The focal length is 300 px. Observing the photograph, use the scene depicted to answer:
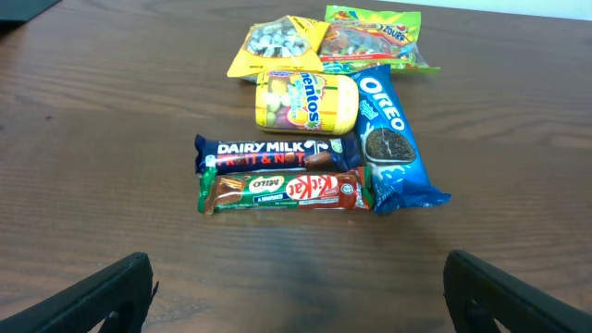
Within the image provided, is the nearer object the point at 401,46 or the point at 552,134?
the point at 552,134

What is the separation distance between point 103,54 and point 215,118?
186 millimetres

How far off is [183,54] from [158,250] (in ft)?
0.854

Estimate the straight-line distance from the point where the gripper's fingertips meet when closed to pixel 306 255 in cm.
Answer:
13.2

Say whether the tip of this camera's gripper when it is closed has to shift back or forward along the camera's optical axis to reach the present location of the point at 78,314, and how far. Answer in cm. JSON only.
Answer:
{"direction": "back", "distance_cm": 2.8}

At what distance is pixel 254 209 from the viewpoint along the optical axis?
0.797 ft

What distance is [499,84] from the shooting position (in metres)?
0.386

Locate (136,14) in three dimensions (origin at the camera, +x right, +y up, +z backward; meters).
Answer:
(-0.228, 0.219, -0.432)

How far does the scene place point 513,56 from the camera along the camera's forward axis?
17.12 inches

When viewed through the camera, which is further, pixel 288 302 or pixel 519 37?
pixel 519 37

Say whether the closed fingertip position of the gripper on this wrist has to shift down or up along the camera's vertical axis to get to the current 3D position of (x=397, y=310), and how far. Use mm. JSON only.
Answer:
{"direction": "down", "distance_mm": 64}

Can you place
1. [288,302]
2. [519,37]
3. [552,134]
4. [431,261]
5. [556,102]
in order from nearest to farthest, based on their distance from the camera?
[288,302] < [431,261] < [552,134] < [556,102] < [519,37]

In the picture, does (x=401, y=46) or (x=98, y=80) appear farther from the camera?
(x=401, y=46)

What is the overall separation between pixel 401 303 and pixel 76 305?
0.197 meters

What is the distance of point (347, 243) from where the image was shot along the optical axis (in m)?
0.231

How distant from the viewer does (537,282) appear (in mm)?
222

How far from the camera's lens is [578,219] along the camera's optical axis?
0.853ft

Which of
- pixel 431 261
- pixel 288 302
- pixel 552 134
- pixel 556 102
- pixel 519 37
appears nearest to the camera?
pixel 288 302

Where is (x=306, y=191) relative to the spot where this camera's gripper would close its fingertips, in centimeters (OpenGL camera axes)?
(1.0, 1.5, -13.5)

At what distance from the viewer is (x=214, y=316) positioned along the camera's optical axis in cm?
19.2

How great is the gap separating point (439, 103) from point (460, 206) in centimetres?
14.5

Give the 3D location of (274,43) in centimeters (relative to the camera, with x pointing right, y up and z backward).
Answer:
(-2.2, 13.9, -34.1)

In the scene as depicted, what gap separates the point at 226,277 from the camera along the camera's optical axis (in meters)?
0.208

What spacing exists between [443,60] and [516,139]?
153mm

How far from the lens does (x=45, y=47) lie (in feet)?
1.189

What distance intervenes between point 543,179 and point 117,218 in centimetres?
38.2

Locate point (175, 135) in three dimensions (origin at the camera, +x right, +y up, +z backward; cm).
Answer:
(-11.3, 2.9, -28.8)
